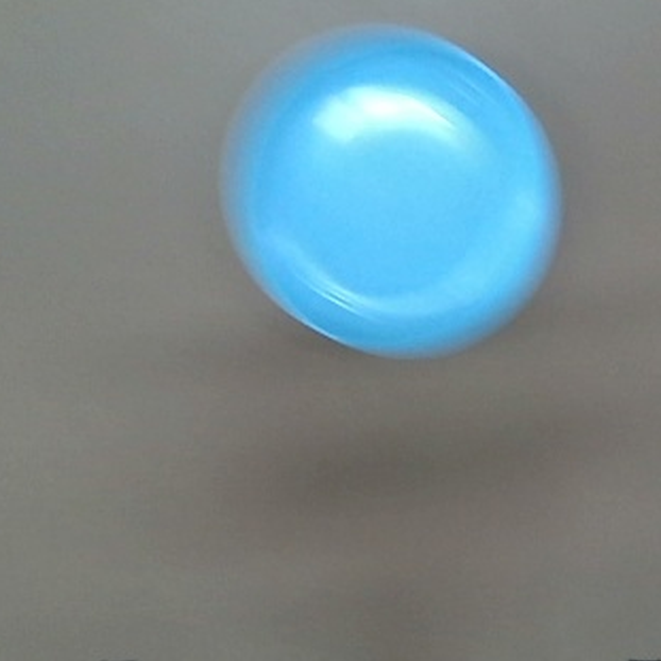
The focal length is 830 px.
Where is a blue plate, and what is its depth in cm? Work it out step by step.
Location: (392, 188)
Opposite edges: (239, 114), (545, 268)
Span in pixels = sqrt((545 - 239)**2 + (268 - 114)**2) = 343 px
True span ~ 22.0 cm
Distance from the camera = focal length * true span / span in pixels = 830 * 22.0 / 343 = 53.2 cm
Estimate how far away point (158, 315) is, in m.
0.554
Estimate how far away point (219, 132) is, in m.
0.521
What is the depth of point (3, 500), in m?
0.588
